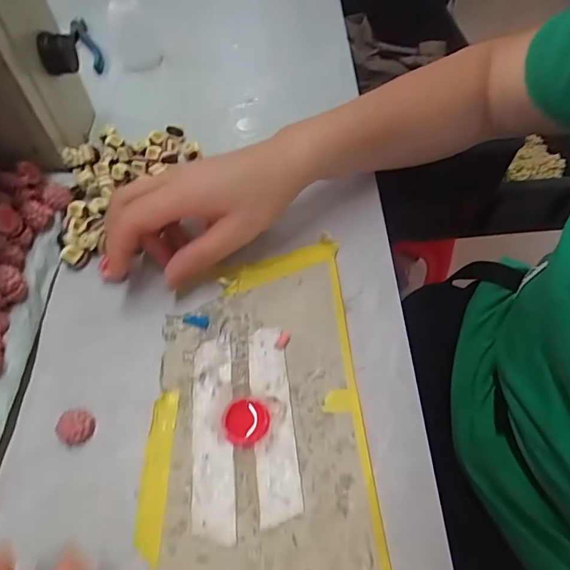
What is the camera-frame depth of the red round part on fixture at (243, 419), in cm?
25.3
